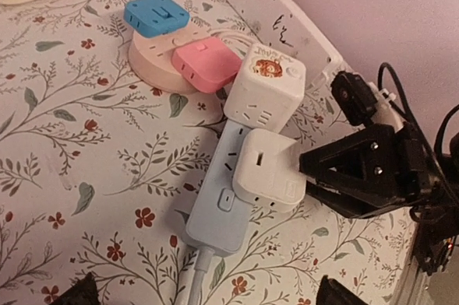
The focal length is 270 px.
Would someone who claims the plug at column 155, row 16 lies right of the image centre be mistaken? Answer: yes
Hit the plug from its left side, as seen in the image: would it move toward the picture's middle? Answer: yes
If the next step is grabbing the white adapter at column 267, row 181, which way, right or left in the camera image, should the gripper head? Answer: right
